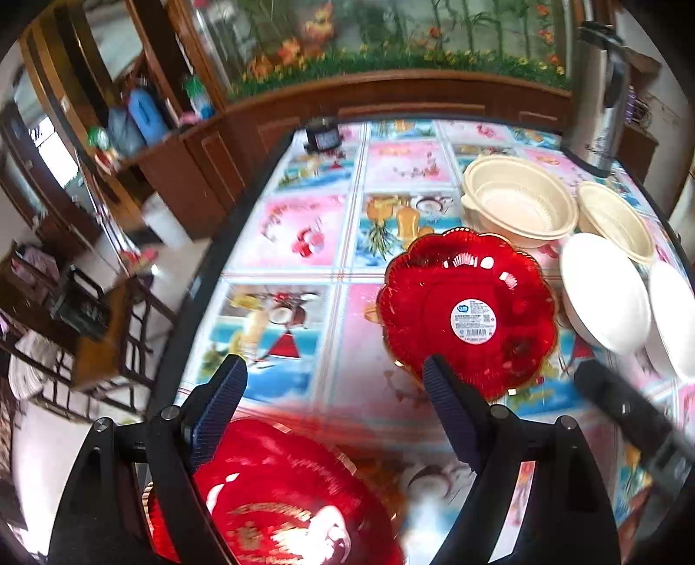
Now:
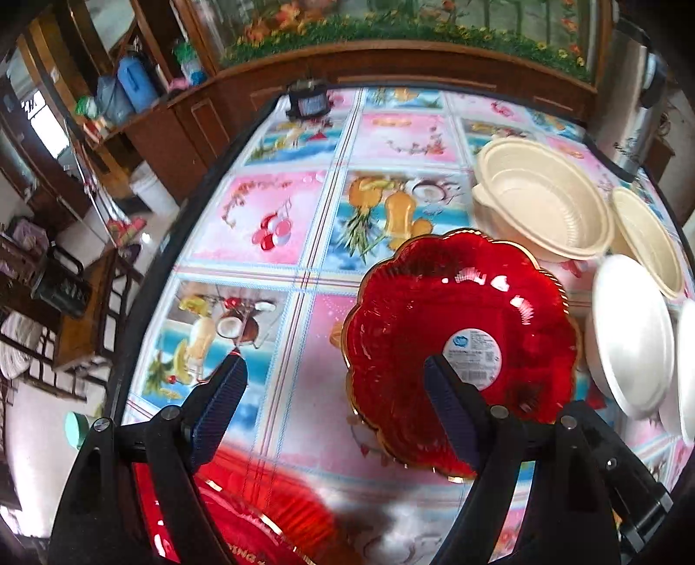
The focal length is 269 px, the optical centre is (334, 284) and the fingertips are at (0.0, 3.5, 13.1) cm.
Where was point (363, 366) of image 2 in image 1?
[393, 333]
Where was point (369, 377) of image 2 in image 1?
[399, 341]
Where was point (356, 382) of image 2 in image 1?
[389, 345]
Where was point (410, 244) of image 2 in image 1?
[417, 242]
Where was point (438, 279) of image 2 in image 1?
[441, 266]
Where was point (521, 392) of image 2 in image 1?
[514, 343]
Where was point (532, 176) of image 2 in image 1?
[510, 185]
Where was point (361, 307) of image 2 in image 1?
[386, 291]
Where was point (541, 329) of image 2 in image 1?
[525, 296]
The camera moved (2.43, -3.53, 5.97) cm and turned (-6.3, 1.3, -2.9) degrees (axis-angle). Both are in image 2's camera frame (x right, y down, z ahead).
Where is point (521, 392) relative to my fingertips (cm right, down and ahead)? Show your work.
In image 1: (514, 343)
Lens distortion: too large to triangulate
Depth ≈ 13.9 cm
Right of the camera ≈ 12.8 cm
Down from the camera ≈ 7.4 cm
Offset = (right, down, depth) − fingertips = (12.8, 7.4, 13.9) − (0.0, 3.5, 13.1) = (12.8, 3.9, 0.8) cm
Between the fingers? no
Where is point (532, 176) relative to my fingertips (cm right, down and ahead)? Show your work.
In image 1: (510, 185)
Lens distortion: too large to triangulate
Depth ≈ 20.8 cm
Right of the camera ≈ 21.0 cm
Down from the camera ≈ -11.4 cm
Offset = (right, down, depth) − fingertips = (21.0, -11.4, 20.8) − (0.0, 3.5, 13.1) = (21.0, -14.9, 7.7) cm
Between the fingers? no
